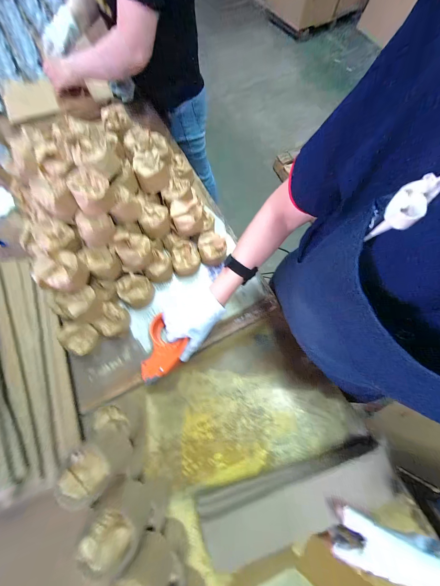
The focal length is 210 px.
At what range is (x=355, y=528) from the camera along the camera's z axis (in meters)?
0.33

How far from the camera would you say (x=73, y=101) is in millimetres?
673

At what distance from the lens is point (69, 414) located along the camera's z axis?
1.480 ft

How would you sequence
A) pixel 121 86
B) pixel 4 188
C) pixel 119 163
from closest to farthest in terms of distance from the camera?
pixel 119 163 → pixel 4 188 → pixel 121 86

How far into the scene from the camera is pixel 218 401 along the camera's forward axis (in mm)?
464

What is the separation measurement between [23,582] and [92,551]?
58.1cm

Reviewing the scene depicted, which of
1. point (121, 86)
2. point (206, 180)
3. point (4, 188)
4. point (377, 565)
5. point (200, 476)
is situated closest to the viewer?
point (377, 565)

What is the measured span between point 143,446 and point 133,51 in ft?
3.35

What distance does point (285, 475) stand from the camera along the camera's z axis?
1.344ft

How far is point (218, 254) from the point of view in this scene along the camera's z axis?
52.9 centimetres

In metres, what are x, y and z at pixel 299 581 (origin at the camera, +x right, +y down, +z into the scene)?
(0.150, 0.541, 0.389)

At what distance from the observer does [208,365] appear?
1.600 feet

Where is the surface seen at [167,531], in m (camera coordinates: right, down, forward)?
(-0.095, 0.435, 0.377)

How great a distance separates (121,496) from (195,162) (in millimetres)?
1218

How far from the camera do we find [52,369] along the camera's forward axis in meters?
0.50

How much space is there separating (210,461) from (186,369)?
190 mm

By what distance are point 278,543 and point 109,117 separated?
977mm

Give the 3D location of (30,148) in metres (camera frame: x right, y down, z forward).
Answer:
(-0.456, -0.347, 0.498)

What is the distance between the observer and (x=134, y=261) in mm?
481

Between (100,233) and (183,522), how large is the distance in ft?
2.02

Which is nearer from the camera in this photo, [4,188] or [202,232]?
[202,232]

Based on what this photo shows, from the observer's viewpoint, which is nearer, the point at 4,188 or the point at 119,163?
the point at 119,163
